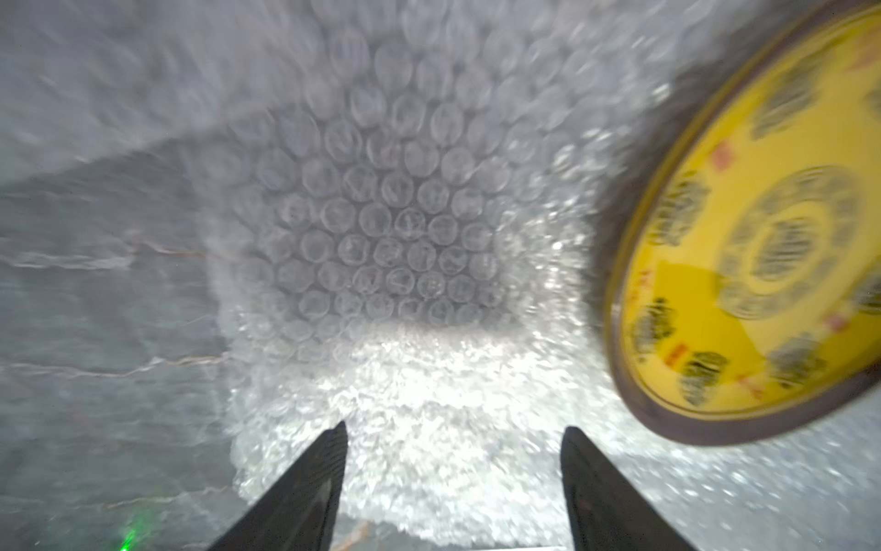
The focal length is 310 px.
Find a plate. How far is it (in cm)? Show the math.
Location: (762, 249)
Edges: (742, 68), (742, 443)
Apparent size = 443 - 68 = 375 px
True size: about 13.9 cm
Depth = focal length * true size / apparent size = 310 * 13.9 / 375 = 11.5 cm
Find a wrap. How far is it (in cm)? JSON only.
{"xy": [381, 229], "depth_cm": 10.0}
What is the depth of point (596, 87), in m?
0.089
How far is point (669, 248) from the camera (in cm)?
10.5
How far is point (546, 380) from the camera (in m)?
0.134
